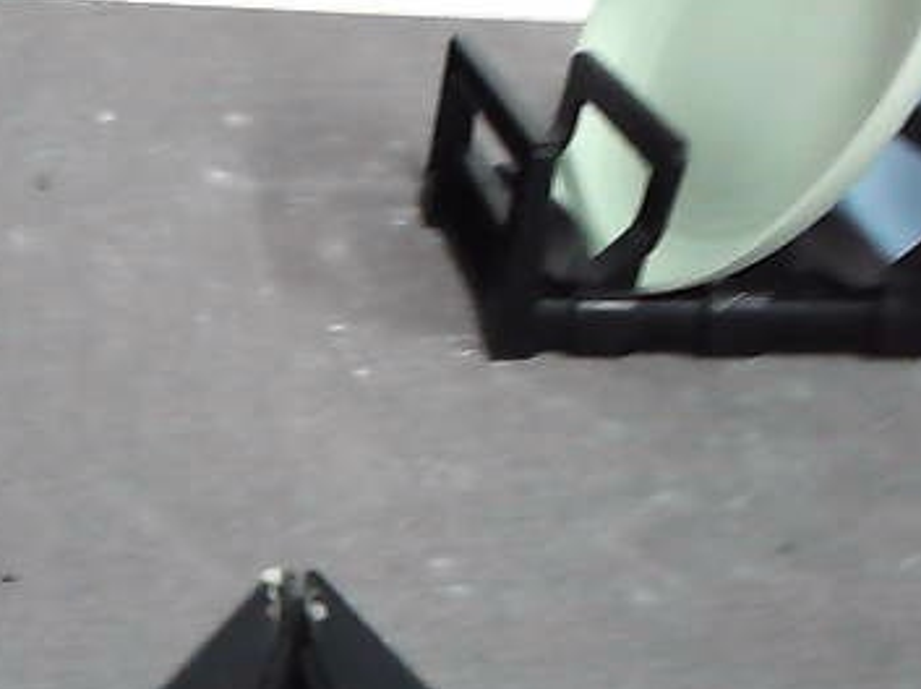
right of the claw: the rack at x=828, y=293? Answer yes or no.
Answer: Yes.
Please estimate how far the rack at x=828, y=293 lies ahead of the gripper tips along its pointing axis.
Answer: 12.1 inches.
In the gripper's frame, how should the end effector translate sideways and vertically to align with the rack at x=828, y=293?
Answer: 7.8 inches right, then 2.2 inches down.
